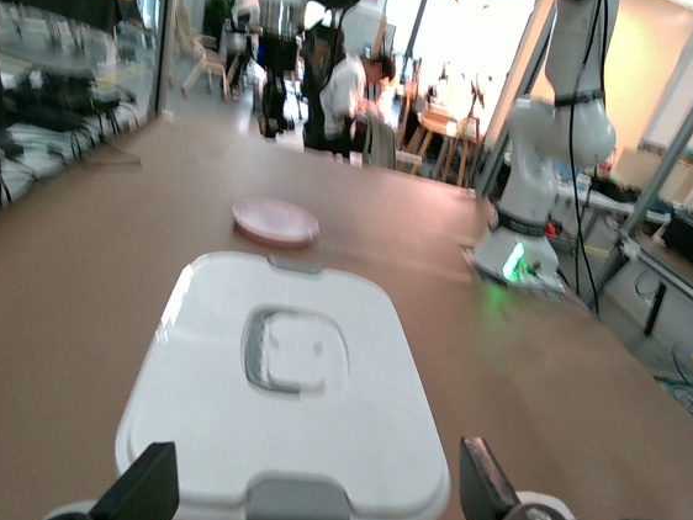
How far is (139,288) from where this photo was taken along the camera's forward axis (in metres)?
0.720

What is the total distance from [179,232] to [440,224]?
765 mm

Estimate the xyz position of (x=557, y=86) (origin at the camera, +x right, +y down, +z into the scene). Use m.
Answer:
(0.394, -0.323, 0.885)

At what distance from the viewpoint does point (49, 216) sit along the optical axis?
840 mm

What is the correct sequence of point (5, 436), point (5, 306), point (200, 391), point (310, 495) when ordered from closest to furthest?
point (310, 495) → point (200, 391) → point (5, 436) → point (5, 306)

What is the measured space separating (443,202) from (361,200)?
0.353m

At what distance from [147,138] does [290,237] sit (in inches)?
26.65

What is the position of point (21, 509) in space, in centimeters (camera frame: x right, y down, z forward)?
(-27.3, 21.0, 39.8)

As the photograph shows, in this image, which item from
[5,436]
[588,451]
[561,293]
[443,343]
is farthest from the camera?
[561,293]

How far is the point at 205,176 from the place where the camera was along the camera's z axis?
48.25 inches

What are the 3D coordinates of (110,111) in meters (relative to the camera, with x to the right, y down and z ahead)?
(-0.663, -0.417, 1.347)

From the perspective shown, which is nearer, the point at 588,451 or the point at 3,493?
the point at 3,493

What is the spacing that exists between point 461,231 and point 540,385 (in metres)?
0.686

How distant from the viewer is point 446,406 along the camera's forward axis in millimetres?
666

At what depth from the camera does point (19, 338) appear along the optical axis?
56.6cm

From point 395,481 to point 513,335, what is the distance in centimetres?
64.1

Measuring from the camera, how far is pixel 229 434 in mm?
328

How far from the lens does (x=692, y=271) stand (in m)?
1.710

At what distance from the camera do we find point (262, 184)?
129.6 cm

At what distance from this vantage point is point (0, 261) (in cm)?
68.8

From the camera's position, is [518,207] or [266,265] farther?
[518,207]

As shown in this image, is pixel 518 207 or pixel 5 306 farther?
pixel 518 207

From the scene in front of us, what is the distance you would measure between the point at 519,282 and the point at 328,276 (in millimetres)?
683
